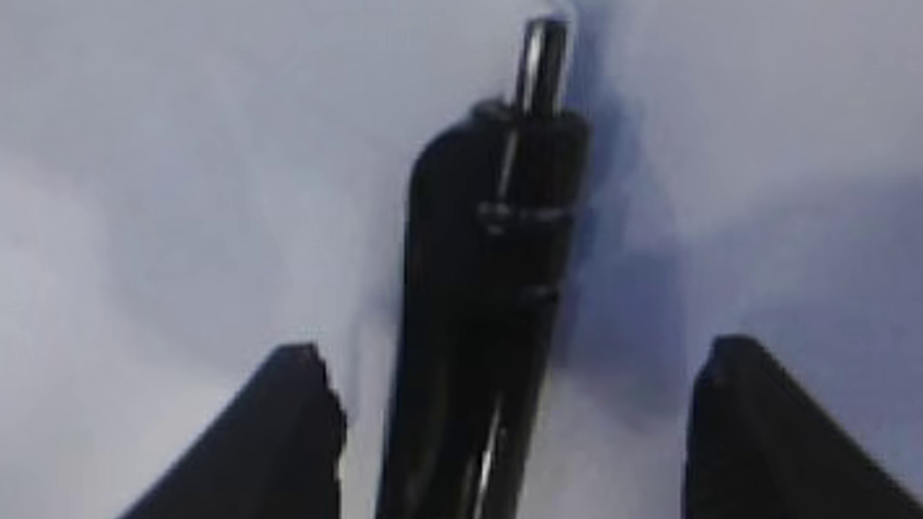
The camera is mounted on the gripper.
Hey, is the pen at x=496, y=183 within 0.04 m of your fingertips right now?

yes

